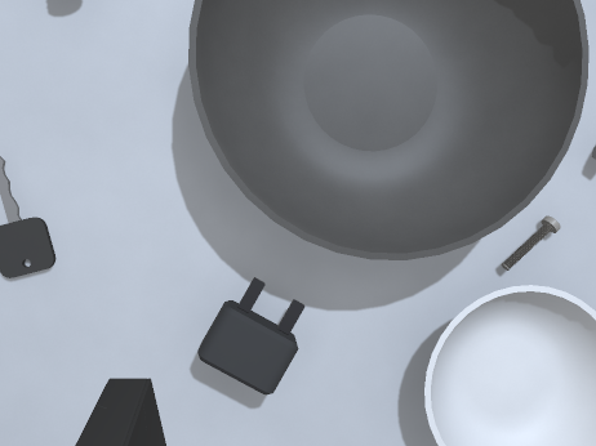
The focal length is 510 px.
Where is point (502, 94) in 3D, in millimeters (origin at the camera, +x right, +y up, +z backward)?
(100, 63, -253)

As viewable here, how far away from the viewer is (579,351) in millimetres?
263

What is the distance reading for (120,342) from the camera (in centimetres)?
25.5

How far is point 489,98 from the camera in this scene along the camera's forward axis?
0.840 ft

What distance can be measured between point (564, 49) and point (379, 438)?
8.20 inches

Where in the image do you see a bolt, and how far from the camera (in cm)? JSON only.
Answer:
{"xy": [532, 241], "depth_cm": 26.4}

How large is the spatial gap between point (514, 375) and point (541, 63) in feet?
0.514

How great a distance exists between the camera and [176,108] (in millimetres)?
255

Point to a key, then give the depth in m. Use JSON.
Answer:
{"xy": [18, 235], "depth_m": 0.247}

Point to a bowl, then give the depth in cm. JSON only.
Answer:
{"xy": [388, 102], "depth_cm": 26.0}

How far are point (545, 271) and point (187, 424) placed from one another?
20.2cm

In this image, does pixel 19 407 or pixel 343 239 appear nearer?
pixel 343 239

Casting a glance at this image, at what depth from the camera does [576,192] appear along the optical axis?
0.896ft

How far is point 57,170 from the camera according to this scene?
9.87 inches

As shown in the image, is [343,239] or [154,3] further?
[154,3]

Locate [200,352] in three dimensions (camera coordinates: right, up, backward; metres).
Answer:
(-0.045, -0.060, -0.235)

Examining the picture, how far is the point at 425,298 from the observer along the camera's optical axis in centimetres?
26.7

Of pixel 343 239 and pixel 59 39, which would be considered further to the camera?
pixel 59 39

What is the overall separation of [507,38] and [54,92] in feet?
0.726

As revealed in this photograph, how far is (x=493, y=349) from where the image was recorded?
0.267 meters

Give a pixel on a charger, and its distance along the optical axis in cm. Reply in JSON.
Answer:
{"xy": [250, 342], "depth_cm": 23.5}
